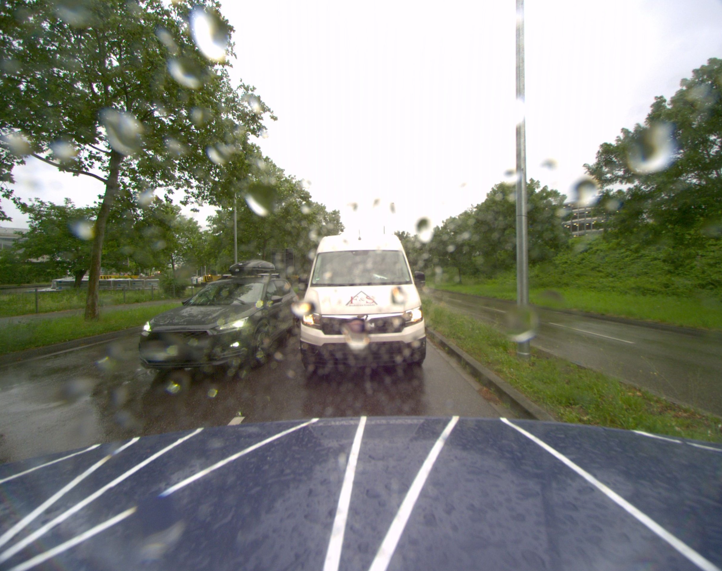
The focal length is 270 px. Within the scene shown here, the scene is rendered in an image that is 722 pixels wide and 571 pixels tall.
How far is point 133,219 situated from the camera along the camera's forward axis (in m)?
12.8

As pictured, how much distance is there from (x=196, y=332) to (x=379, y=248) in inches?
137

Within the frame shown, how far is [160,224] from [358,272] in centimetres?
1243

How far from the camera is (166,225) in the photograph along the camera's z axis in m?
13.5

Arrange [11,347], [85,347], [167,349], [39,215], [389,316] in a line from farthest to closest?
1. [39,215]
2. [85,347]
3. [11,347]
4. [167,349]
5. [389,316]

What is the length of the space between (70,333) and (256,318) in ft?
22.1

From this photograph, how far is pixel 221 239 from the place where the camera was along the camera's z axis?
919 inches

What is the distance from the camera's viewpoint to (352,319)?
3.85 metres

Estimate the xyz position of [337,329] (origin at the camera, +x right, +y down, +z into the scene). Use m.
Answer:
(-0.35, 0.61, 3.84)

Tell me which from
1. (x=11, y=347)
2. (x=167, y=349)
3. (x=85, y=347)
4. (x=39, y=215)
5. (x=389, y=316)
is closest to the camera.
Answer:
(x=389, y=316)

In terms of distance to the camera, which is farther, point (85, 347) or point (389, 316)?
point (85, 347)

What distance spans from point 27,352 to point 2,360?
18.0 inches

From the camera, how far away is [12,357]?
19.8 ft

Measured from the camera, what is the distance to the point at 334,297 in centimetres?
445

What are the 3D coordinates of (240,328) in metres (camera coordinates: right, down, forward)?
(-1.99, 0.70, 4.51)

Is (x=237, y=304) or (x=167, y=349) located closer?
(x=167, y=349)

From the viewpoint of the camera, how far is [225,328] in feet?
14.2

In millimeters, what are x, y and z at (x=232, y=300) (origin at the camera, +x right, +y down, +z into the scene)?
(-3058, 359, 6472)

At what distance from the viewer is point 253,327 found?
4764 mm

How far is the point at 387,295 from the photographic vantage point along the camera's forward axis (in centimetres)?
433

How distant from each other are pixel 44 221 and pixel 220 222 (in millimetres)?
16295

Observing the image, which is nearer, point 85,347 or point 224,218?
point 85,347

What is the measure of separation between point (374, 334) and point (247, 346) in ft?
7.02
